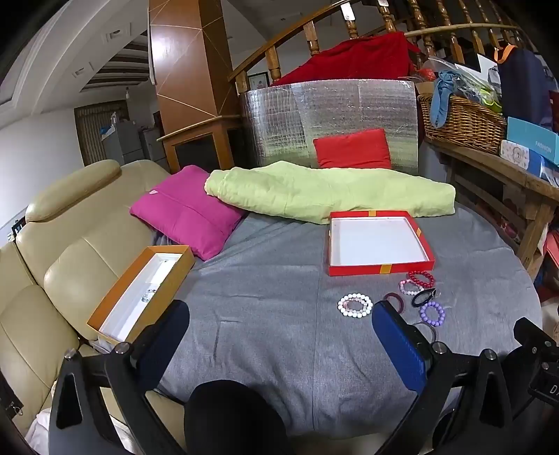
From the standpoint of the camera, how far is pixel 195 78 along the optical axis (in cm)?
83.2

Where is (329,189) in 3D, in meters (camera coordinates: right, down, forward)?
(0.168, -0.171, 0.697)

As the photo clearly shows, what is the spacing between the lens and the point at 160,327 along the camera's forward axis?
0.266ft

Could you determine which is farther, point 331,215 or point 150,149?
point 150,149

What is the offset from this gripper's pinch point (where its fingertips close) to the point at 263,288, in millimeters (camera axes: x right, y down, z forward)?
(-38, 78, 365)

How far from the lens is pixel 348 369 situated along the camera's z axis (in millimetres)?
298

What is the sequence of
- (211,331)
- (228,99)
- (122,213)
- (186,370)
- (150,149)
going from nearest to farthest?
(186,370), (211,331), (122,213), (228,99), (150,149)

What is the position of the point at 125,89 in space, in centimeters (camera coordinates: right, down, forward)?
(-313.0, -306.4, 265.9)

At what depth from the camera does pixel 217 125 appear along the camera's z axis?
3.157ft

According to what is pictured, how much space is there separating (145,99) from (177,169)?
14.393 feet

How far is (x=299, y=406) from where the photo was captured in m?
0.268

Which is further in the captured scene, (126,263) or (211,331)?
(126,263)

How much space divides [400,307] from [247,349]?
1.019ft

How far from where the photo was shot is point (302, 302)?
43.8 cm

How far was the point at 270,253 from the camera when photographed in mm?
607

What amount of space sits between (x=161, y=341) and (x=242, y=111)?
131.2 centimetres

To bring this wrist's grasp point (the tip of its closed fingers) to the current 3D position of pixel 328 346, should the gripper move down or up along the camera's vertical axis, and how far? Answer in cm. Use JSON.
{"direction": "down", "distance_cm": 15.4}

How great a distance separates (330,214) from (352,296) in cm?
32.8

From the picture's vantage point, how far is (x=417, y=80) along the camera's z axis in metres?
0.661

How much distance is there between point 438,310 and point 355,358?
20.3 cm

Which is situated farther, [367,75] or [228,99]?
[228,99]

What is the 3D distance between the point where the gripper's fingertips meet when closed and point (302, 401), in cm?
27.0

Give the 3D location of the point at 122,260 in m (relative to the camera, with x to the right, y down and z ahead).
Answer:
(-0.539, 0.071, 0.590)

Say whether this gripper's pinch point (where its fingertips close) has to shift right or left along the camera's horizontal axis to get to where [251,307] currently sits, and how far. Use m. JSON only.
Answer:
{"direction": "left", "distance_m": 0.062}

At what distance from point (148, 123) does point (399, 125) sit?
16.621 feet

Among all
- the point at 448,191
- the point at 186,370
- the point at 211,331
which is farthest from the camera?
the point at 448,191

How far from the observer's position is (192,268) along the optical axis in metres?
0.616
